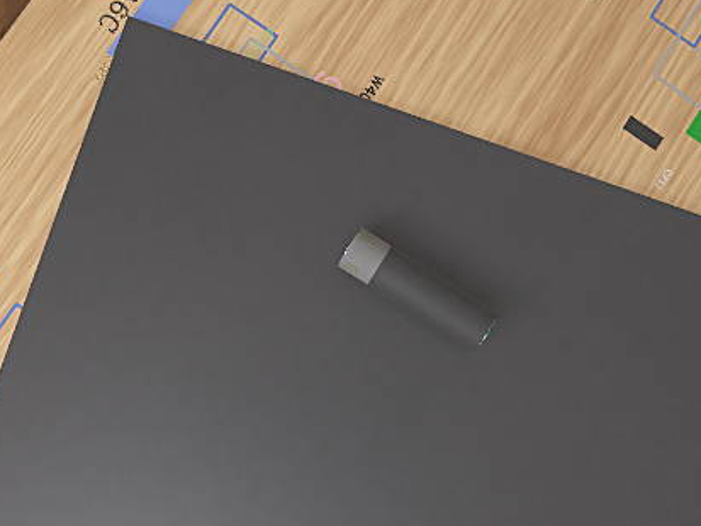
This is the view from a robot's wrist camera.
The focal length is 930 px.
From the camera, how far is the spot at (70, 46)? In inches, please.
16
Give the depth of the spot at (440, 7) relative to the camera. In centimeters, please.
40
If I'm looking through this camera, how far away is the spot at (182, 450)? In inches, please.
15
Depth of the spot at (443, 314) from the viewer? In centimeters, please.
37
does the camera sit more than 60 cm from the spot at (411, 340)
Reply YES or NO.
NO.
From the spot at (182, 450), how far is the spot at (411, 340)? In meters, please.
0.10
